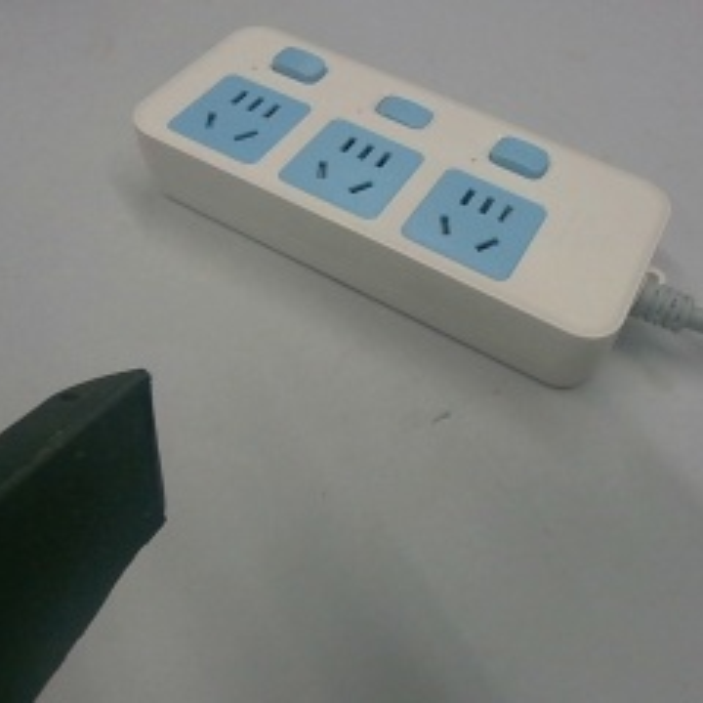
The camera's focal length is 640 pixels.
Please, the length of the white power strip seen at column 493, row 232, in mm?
163 mm

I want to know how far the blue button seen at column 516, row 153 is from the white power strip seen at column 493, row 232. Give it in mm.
34 mm

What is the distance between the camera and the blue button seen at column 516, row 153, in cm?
20.0 cm

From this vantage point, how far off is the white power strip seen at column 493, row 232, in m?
0.184 m

